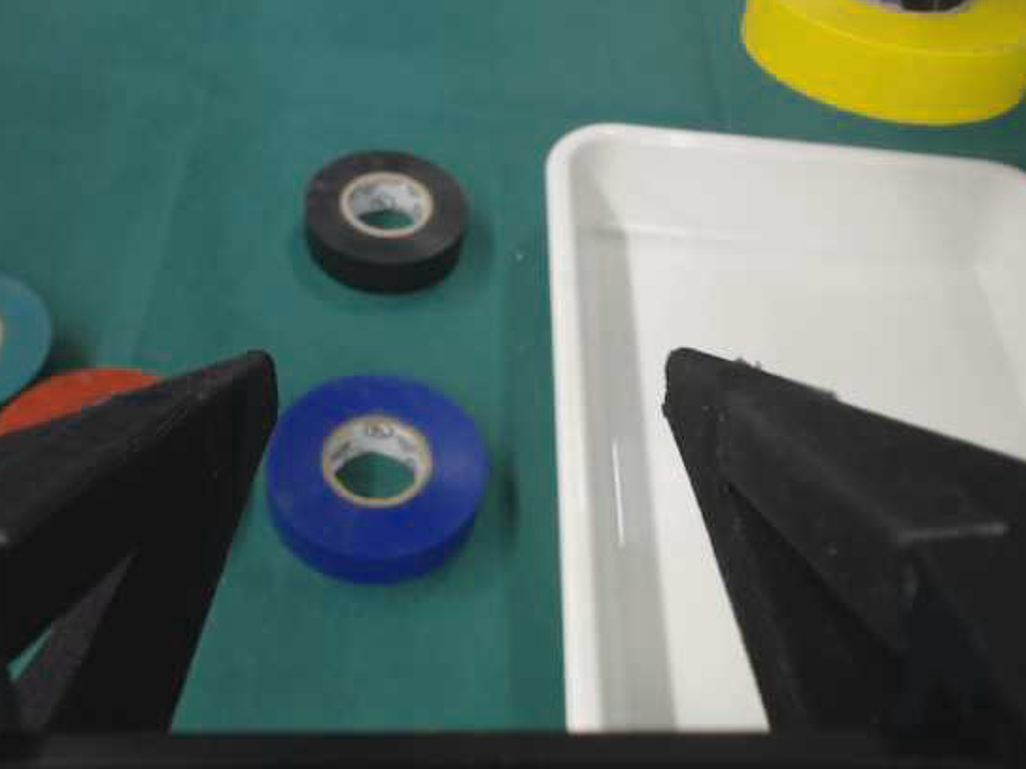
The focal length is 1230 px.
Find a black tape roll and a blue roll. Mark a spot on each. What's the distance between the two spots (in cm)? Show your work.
Black tape roll: pixel (384, 216), depth ~ 50.8 cm
Blue roll: pixel (363, 541), depth ~ 38.9 cm
Gap across the image ~ 11.4 cm
Depth gap = 50.8 - 38.9 = 11.9 cm
Straight-line distance = sqrt(gap across the image**2 + depth gap**2) = sqrt(11.4**2 + 11.9**2) = 16.5 cm
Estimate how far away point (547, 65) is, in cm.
59.7
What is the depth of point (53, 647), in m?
0.12
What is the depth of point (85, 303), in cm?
45.8
